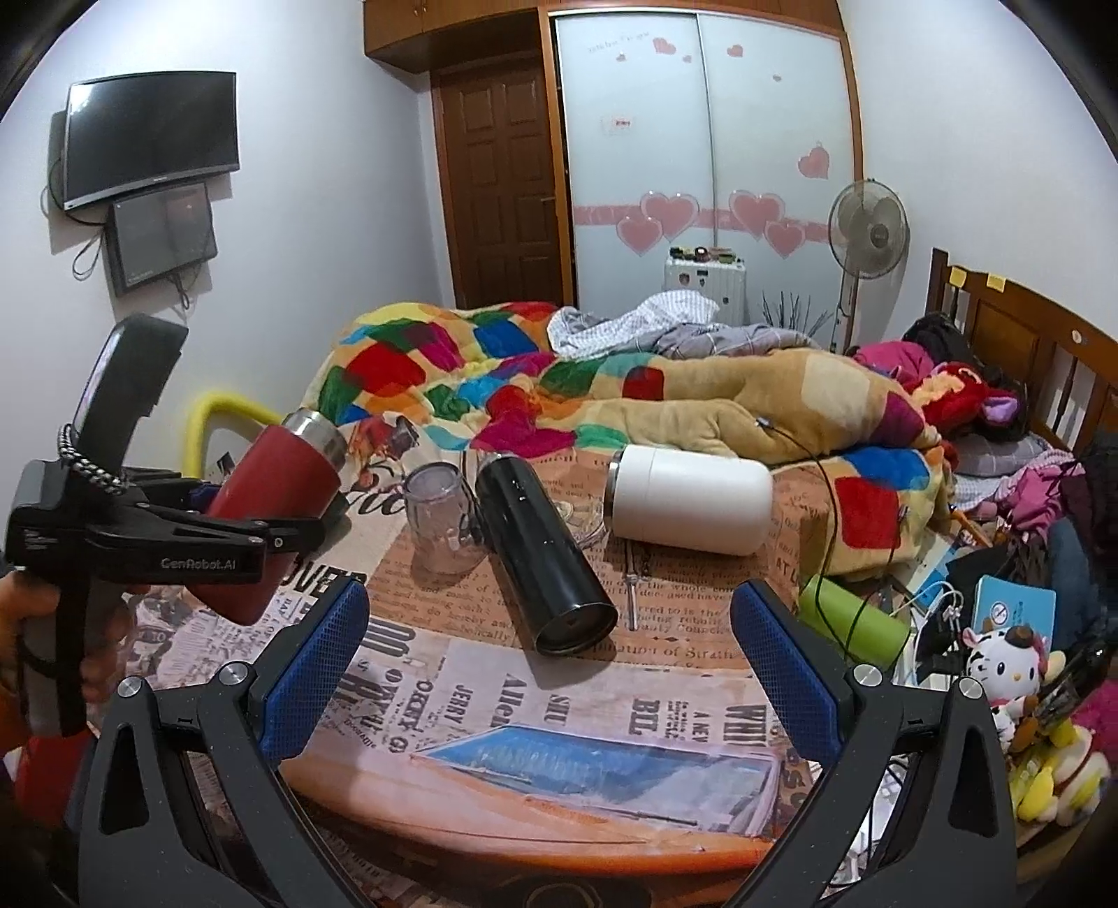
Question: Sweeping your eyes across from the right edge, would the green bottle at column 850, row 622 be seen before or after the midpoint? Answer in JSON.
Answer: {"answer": "before"}

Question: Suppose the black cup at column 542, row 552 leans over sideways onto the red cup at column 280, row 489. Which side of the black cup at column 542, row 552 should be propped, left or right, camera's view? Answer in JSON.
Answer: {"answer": "left"}

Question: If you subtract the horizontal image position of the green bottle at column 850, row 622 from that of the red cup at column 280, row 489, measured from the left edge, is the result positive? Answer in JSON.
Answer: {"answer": "no"}

